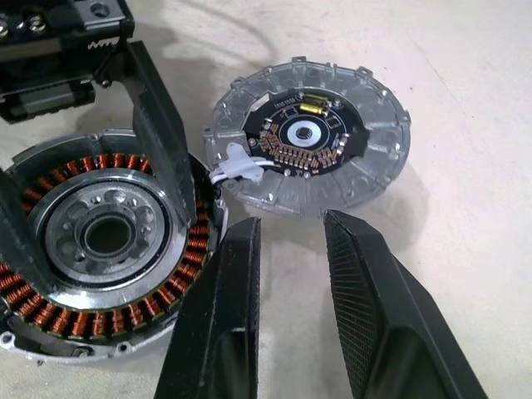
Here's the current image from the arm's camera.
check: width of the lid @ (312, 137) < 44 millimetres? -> nope
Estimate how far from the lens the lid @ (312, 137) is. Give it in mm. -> I'd say 150 millimetres.
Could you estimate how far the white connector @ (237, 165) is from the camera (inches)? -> About 5.5 inches.
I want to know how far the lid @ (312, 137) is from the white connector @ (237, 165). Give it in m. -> Straight line: 0.037 metres.
